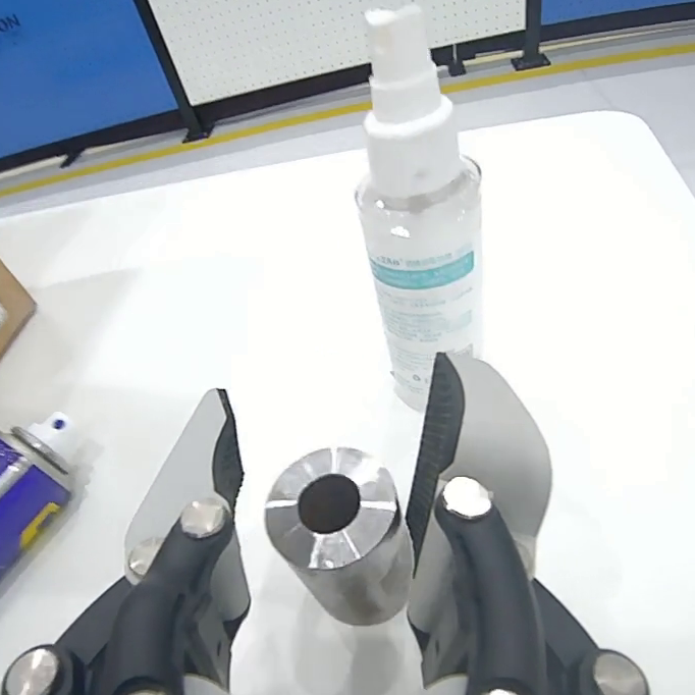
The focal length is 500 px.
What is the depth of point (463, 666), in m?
0.067
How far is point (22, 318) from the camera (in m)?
0.335
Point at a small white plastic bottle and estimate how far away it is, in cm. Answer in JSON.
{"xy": [418, 197], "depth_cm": 14.8}
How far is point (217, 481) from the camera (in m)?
0.102
